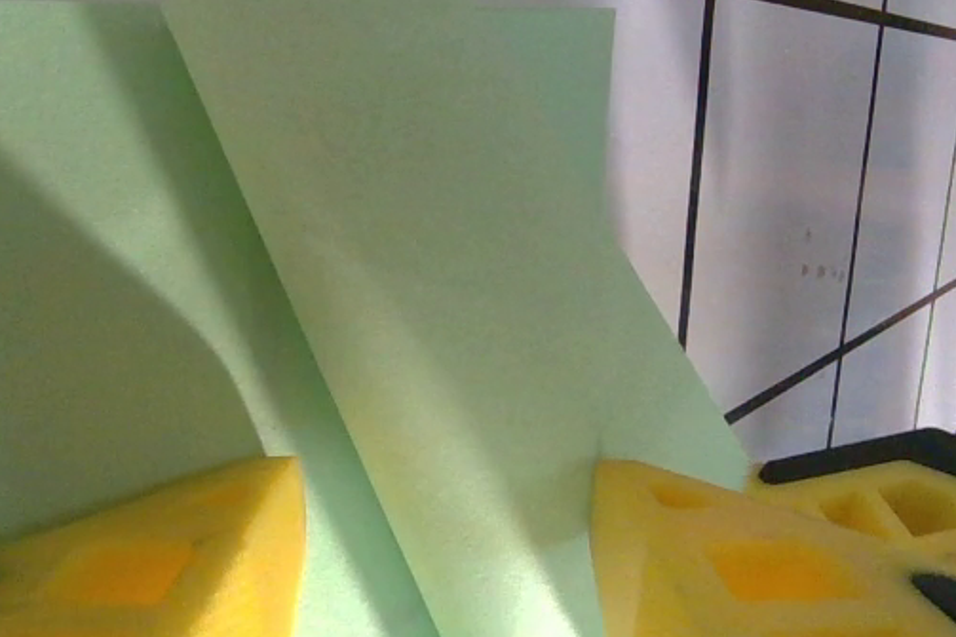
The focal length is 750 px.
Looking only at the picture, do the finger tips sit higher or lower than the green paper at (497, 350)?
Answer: lower
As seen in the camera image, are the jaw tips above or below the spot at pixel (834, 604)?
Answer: above
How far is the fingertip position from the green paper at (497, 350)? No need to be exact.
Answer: 1in
